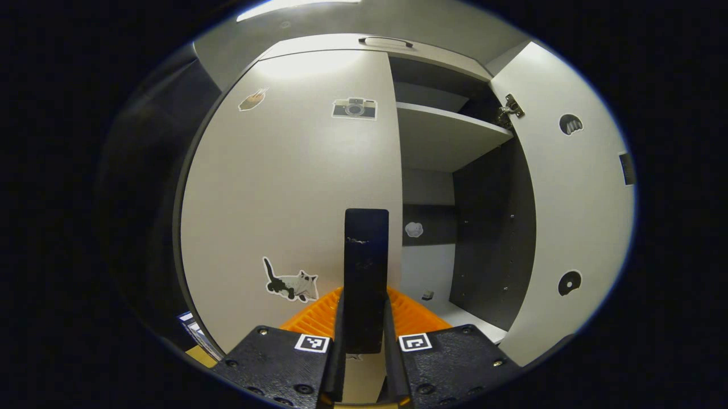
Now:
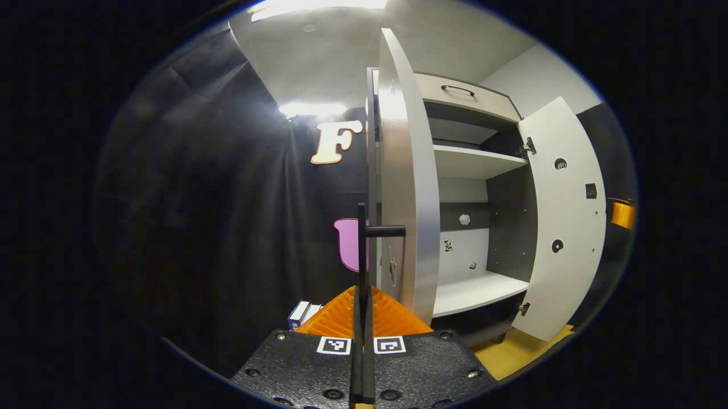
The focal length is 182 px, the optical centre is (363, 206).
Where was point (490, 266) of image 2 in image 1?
[454, 298]
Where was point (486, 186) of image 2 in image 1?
[453, 182]
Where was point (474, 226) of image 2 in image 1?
[433, 241]
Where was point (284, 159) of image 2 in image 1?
hidden
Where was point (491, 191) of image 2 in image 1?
[458, 189]
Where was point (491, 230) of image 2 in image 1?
[458, 247]
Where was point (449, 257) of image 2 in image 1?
hidden
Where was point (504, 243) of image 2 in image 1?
[476, 269]
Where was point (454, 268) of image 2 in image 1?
hidden
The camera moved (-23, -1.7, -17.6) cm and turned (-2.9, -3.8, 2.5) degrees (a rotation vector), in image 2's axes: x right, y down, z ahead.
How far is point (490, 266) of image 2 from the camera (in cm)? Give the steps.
Match in image 1: (454, 298)
Lens distortion: too large to triangulate
Depth by eye ≈ 59.8 cm
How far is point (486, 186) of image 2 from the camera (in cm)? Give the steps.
Match in image 1: (453, 182)
Lens distortion: too large to triangulate
Depth by eye ≈ 64.6 cm
